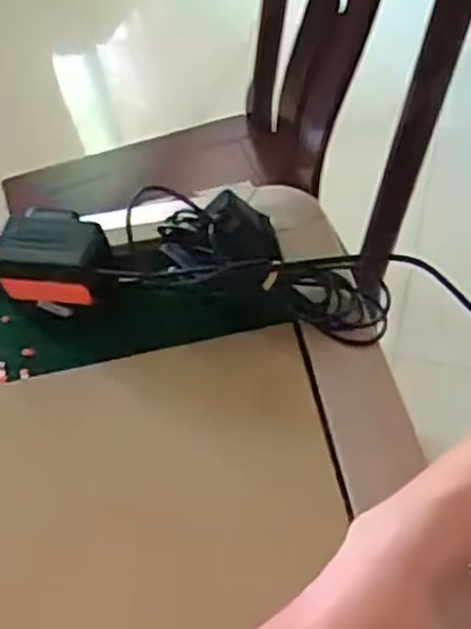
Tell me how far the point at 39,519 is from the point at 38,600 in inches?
2.43

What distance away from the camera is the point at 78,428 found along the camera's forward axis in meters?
0.578

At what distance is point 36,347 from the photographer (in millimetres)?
578

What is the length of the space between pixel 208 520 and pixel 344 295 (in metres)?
0.213

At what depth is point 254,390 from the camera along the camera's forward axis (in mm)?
579

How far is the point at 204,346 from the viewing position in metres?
0.559

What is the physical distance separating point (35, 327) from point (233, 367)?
6.10 inches

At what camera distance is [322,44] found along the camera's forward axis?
3.178 feet

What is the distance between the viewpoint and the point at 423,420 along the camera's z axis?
1.338 m

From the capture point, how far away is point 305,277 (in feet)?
1.794

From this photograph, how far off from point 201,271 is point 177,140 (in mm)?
676

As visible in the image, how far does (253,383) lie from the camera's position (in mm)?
577

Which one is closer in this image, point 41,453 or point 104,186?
point 41,453

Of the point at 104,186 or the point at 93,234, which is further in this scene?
the point at 104,186

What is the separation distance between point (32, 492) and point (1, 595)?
0.080 m

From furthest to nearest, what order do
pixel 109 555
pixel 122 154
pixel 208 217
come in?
pixel 122 154, pixel 109 555, pixel 208 217

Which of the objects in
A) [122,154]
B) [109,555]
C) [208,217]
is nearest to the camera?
[208,217]

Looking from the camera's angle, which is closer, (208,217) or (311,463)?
(208,217)

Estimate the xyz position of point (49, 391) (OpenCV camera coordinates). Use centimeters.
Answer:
(-13.7, 5.6, 56.1)

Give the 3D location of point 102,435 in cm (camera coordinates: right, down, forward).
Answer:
(-10.1, 9.2, 58.3)

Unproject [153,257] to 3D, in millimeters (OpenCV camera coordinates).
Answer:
(-61, -43, 560)

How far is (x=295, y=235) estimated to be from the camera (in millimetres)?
604

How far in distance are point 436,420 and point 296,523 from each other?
2.587 ft
